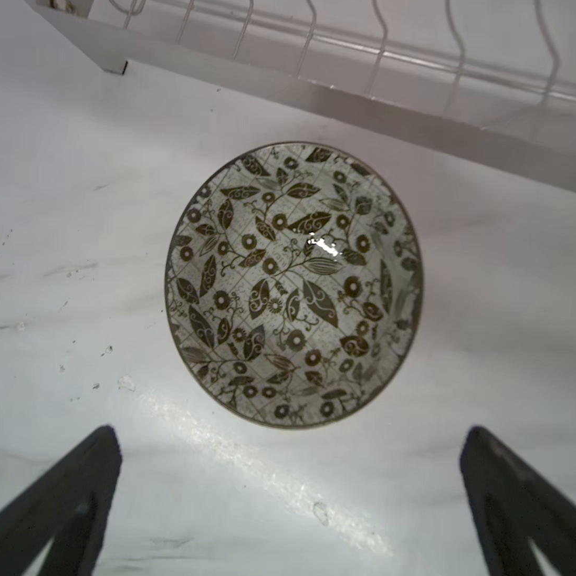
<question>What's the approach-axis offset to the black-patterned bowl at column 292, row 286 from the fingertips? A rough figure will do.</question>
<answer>11 cm</answer>
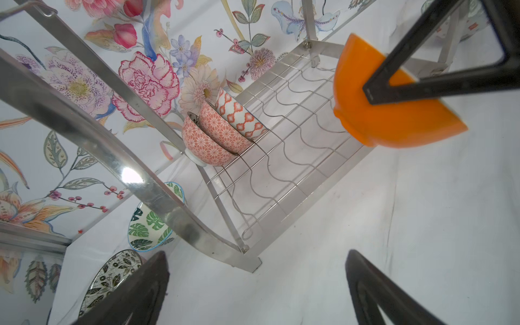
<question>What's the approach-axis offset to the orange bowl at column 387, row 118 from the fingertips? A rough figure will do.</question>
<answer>6 cm</answer>
